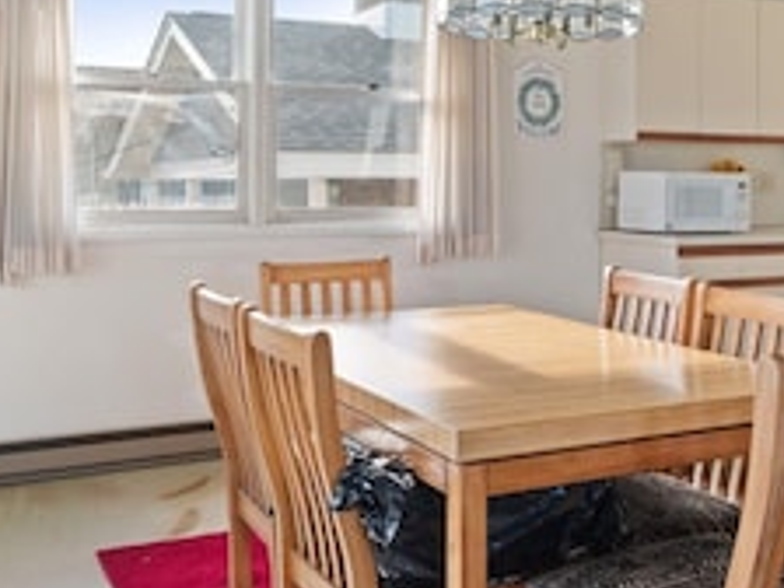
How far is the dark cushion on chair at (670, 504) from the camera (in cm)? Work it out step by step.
Opposite edges: (619, 516), (739, 507)
Actual size ≈ 25.8 cm
Size in the image = √((739 - 619)² + (516 - 507)²) = 120 px
Focal length ≈ 1110 px
Distance = focal length · actual size / size in the image = 1110 · 25.8 / 120 = 238.7 cm
